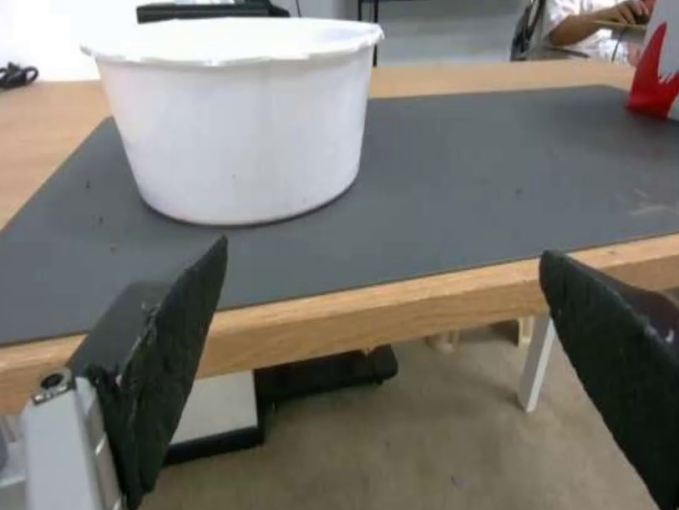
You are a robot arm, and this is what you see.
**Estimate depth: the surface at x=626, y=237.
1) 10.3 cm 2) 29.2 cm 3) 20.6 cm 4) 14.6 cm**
2)

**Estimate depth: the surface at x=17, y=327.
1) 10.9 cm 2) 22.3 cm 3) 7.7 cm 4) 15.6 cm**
2)

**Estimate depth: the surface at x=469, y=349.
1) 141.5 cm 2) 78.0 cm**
1)

